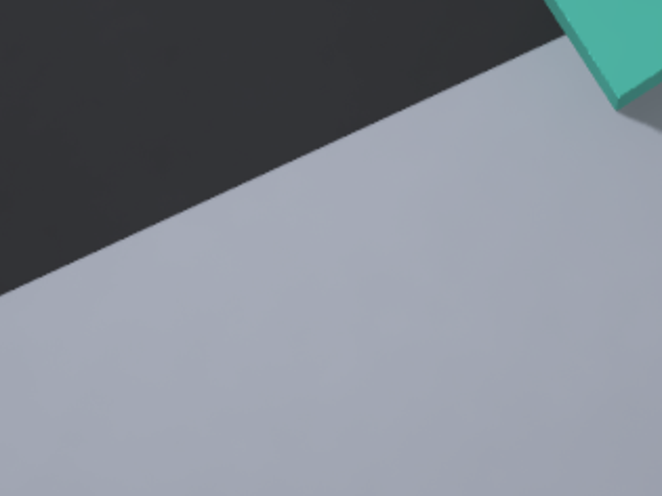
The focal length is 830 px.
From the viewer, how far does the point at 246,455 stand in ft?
0.877

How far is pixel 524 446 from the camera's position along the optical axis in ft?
0.784

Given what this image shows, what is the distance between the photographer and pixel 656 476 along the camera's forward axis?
0.227 m

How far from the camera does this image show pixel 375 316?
250 millimetres

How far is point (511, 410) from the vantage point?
0.785ft

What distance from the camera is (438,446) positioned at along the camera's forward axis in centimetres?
24.7

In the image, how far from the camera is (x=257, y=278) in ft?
0.857

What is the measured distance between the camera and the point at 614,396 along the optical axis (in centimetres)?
22.9
